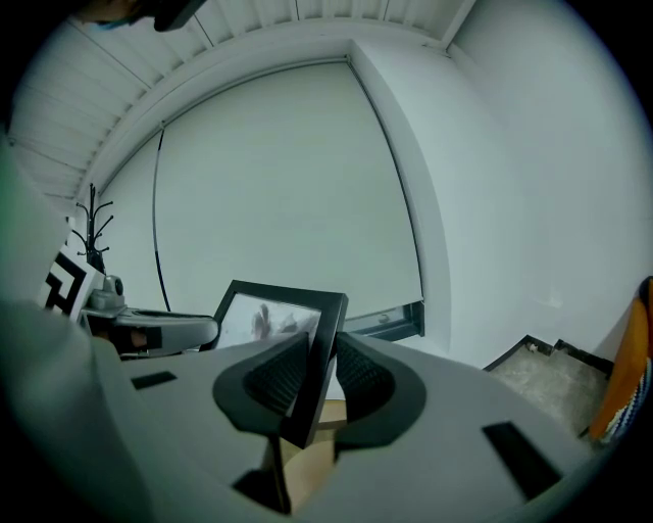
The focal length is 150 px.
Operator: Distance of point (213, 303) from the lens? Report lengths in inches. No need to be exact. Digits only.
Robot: 31
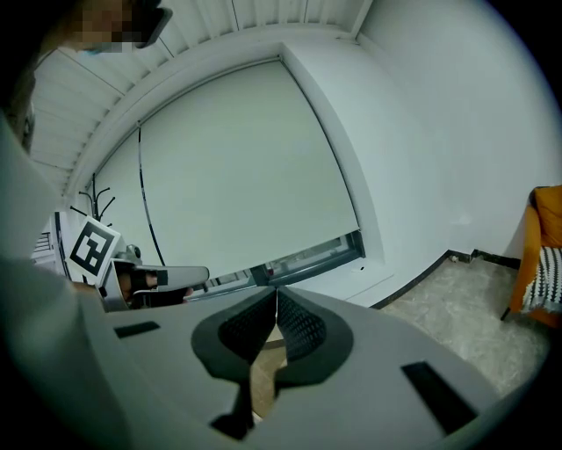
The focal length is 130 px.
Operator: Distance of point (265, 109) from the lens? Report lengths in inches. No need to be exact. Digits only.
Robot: 35
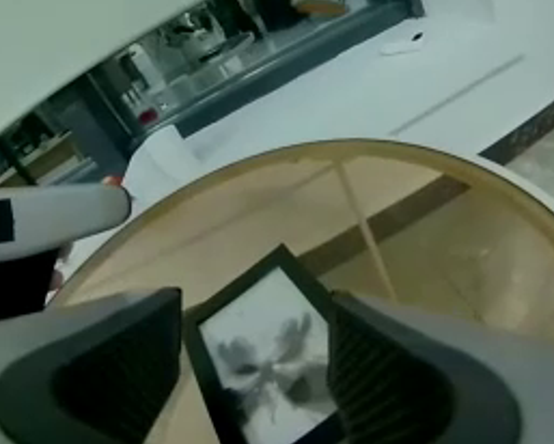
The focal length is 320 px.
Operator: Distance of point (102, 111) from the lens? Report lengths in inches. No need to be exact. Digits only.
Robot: 29
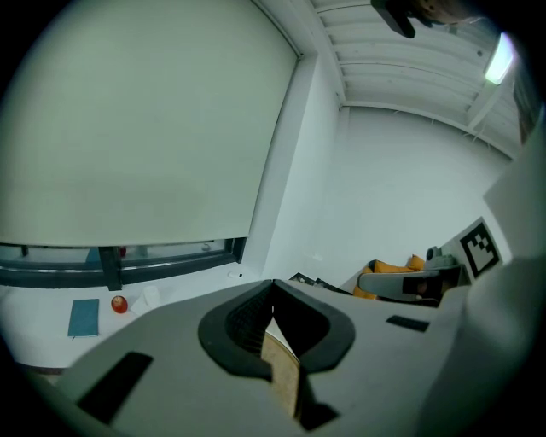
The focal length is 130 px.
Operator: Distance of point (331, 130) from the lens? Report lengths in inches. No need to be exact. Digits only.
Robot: 52
